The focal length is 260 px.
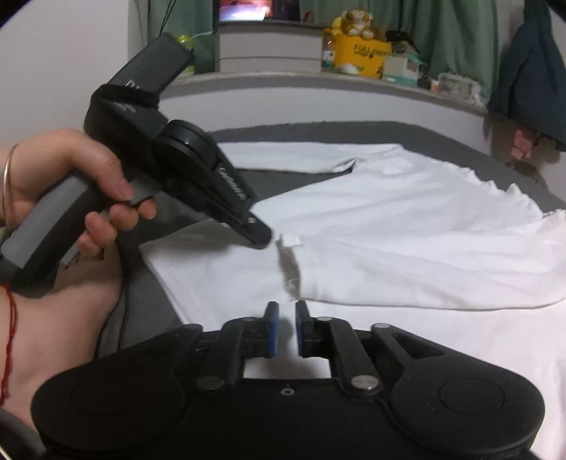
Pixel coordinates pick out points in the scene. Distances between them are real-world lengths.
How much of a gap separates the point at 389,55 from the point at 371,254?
1.408 m

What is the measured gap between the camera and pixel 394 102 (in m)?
0.806

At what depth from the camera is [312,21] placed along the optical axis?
3.313 feet

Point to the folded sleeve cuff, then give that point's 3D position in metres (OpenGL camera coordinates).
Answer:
(290,244), at (0.002, 0.001, -0.214)

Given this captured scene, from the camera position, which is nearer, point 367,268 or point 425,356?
point 425,356

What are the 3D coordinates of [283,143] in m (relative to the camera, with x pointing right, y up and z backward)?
(-0.009, 0.190, -0.466)

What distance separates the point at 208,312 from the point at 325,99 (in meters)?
0.734

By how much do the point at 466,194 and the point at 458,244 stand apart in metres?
0.172

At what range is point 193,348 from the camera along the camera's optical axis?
2.95 inches

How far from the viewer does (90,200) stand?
0.125 metres

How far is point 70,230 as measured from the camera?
121 mm

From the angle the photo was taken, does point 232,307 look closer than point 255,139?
Yes

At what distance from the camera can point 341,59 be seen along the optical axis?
1018 mm

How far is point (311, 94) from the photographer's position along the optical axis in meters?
0.668

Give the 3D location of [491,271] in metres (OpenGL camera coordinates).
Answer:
(0.193, -0.024, -0.197)

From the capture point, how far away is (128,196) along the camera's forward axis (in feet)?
0.434

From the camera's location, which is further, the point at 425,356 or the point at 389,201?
the point at 389,201

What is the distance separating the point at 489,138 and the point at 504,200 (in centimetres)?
146.2
